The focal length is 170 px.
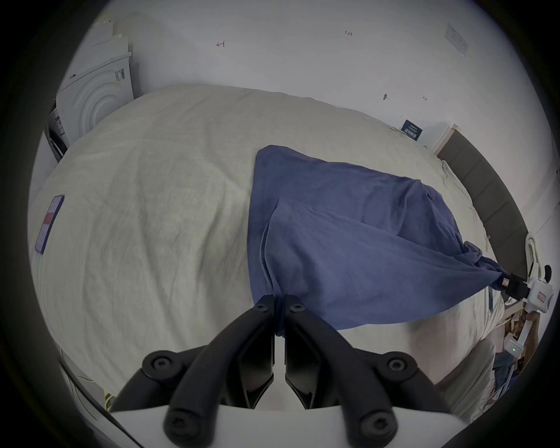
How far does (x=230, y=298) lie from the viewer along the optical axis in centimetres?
17.1

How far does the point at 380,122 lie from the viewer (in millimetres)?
740

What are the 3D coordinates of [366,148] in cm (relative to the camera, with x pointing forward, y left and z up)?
(44.7, -27.5, 24.4)

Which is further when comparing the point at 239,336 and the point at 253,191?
the point at 253,191

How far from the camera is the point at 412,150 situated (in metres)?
0.62

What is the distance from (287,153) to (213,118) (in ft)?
0.89

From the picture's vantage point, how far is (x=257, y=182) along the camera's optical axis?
25.1cm

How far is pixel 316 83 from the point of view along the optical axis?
68.5 cm

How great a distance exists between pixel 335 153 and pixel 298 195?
0.23m

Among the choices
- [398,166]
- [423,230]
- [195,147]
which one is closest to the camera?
[423,230]

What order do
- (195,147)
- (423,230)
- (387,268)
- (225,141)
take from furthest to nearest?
(225,141)
(195,147)
(423,230)
(387,268)

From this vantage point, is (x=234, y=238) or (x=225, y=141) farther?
(x=225, y=141)

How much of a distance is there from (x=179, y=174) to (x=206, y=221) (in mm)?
117

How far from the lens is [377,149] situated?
47.3 centimetres

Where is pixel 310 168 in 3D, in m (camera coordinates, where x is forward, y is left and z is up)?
(0.271, -0.052, 0.096)

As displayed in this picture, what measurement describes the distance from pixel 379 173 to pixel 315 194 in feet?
0.60

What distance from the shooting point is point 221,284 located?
0.18m

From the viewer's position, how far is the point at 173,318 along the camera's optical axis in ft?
0.47

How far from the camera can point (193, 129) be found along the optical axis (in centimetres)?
33.1

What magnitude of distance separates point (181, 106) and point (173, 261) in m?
0.57

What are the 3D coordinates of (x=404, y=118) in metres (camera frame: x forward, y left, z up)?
(0.740, -0.817, 0.698)

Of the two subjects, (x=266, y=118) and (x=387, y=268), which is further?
(x=266, y=118)

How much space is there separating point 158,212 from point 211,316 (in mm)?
169
